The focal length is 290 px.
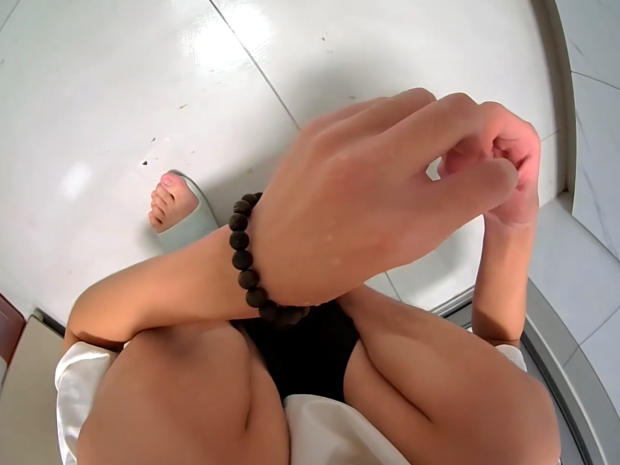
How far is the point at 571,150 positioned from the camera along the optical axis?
46.6 centimetres

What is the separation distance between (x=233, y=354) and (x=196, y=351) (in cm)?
3.1

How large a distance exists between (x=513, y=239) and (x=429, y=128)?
203 mm

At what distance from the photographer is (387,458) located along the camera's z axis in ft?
0.468

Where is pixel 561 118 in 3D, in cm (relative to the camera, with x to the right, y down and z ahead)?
(55.5, -26.4, 42.3)

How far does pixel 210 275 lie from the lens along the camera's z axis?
16.0 cm

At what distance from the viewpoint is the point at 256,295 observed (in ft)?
0.441

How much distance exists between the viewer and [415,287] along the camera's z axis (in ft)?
2.526

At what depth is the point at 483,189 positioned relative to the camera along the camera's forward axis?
92mm

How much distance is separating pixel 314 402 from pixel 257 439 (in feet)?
0.162

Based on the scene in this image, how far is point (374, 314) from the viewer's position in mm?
345

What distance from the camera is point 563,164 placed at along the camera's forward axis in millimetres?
492

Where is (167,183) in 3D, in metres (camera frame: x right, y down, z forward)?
(-0.212, -0.075, 0.391)

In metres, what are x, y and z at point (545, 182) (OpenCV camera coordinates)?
(0.579, -0.132, 0.532)

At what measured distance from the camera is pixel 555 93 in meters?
0.392
